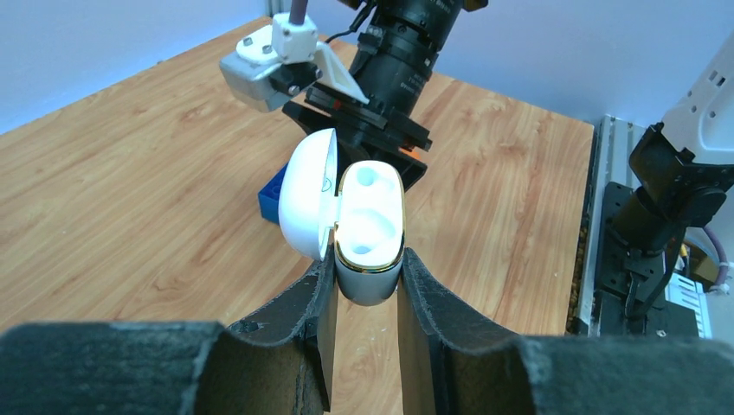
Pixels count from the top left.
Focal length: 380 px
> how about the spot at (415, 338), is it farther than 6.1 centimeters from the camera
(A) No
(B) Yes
(B) Yes
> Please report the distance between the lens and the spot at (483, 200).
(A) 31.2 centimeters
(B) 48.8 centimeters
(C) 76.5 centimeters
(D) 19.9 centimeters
(B) 48.8 centimeters
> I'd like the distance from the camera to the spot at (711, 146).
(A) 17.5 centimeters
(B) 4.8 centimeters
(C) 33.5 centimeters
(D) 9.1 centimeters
(C) 33.5 centimeters
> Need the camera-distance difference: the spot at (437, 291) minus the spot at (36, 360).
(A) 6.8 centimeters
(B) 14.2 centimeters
(A) 6.8 centimeters
